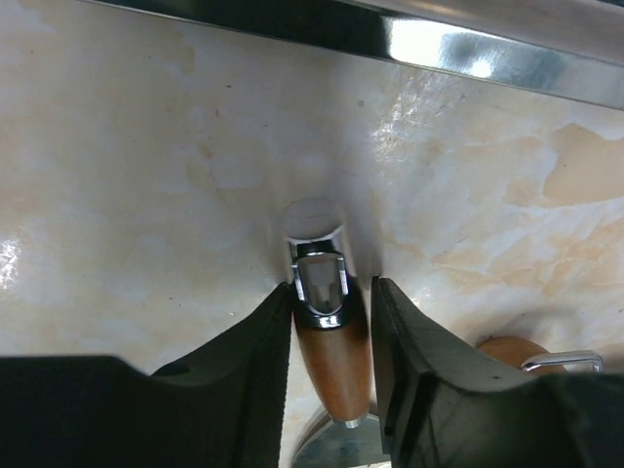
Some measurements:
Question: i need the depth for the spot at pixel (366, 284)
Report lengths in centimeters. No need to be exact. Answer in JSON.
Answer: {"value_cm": 15}

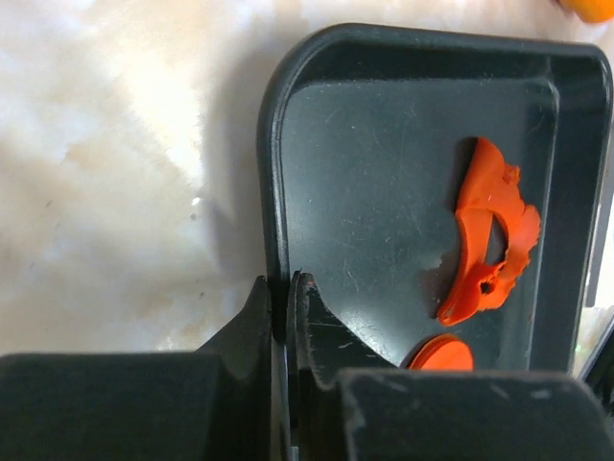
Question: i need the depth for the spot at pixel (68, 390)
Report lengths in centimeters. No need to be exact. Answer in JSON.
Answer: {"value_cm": 3}

